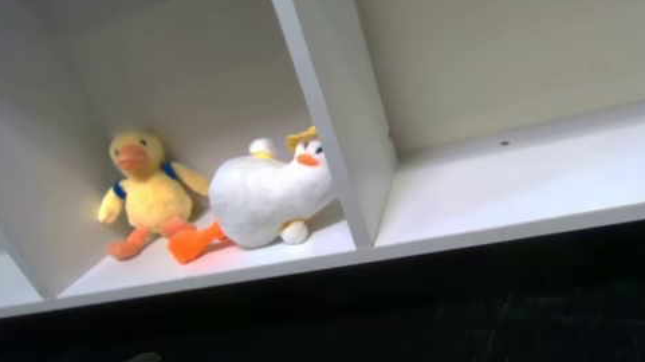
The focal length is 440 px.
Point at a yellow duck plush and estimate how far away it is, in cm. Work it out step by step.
Location: (152, 189)
Opposite edges: (108, 191), (190, 205)
Apparent span = √((190 - 108)² + (205 - 191)²) = 83 px
Real span ≈ 8.6 cm
Distance = focal length · real span / apparent span = 440 · 8.6 / 83 = 45.6 cm
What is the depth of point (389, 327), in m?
0.373
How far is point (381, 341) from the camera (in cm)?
36.1
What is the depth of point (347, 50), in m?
0.355
